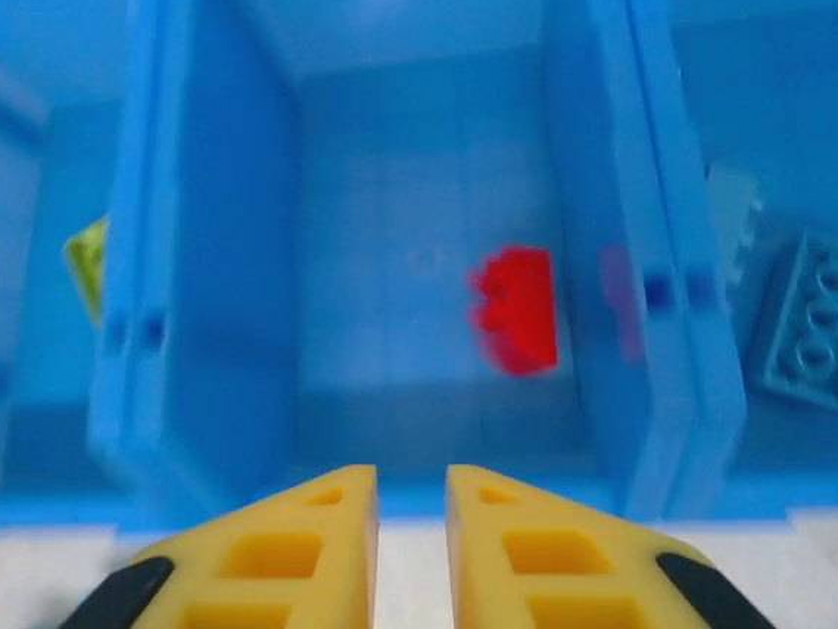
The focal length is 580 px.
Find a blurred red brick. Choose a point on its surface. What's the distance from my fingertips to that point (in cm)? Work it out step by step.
Where the fingertips would meet: at (410, 495), depth ≈ 9.3 cm
Blurred red brick: at (514, 308), depth ≈ 25.4 cm
Forward = object depth − fingertip depth = 25.4 − 9.3 = 16.1 cm
Right of the fingertips ≈ 4.8 cm
Down from the fingertips ≈ -2.1 cm
Straight-line distance = √(forward² + right² + down²) = √(16.1² + 4.8² + (-2.1)²) = 16.9 cm
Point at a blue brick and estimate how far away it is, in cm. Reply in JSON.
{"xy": [818, 323], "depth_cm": 23.3}
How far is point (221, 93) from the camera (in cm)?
21.6
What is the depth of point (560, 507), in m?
0.074
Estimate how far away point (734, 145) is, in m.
0.268
